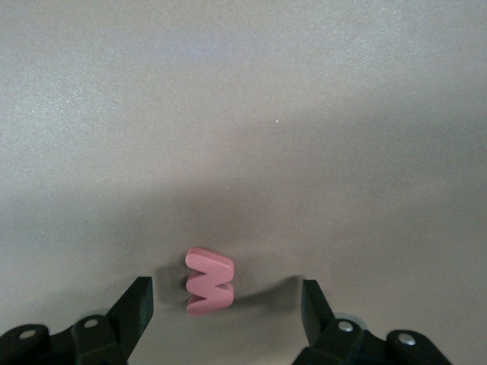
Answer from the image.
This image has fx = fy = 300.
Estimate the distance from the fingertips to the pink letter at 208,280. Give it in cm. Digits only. 2.3
